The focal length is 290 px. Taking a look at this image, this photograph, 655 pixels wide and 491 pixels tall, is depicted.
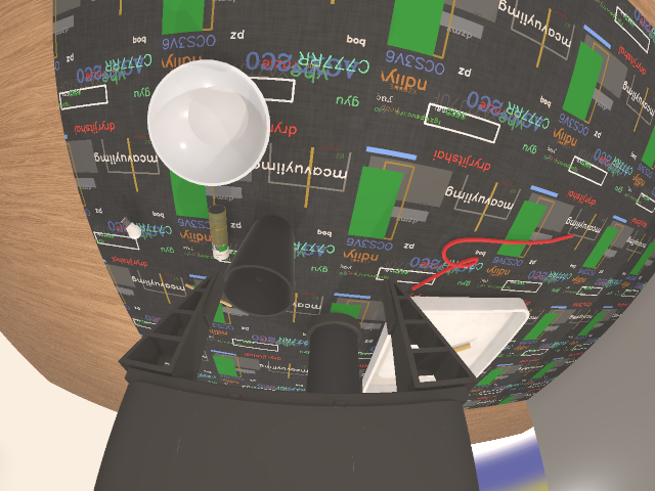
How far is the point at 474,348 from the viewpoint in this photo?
52.2 cm

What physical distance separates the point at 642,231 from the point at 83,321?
9.474ft

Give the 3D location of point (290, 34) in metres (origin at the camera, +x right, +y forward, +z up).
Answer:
(-0.032, 0.215, 0.189)

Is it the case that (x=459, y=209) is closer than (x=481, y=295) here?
Yes

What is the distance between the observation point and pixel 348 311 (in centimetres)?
44.5

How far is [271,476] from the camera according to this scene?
2.38 inches

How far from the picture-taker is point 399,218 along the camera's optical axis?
338mm

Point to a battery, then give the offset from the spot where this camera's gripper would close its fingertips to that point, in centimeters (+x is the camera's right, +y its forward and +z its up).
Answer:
(218, 231), offset (-11.5, 18.4, 3.5)

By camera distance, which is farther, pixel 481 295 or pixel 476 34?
pixel 481 295

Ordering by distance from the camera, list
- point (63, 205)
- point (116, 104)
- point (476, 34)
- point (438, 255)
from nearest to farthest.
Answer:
point (476, 34) → point (116, 104) → point (438, 255) → point (63, 205)

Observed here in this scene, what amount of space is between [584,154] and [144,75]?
528 mm

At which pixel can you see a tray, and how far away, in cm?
(456,331), 48.1 cm

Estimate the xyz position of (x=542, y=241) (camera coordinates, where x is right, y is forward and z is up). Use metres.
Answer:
(0.314, 0.349, 0.005)

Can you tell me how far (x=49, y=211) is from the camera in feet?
3.422

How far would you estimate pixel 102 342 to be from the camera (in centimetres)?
182.6

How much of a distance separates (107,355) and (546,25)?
3068mm

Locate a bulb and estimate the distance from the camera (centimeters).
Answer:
[131, 228], 33.2 centimeters

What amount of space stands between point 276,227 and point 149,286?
27.7 cm

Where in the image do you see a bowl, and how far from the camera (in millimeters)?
[209,123], 263 millimeters

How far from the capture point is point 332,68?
0.772 ft

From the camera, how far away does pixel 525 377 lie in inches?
26.04
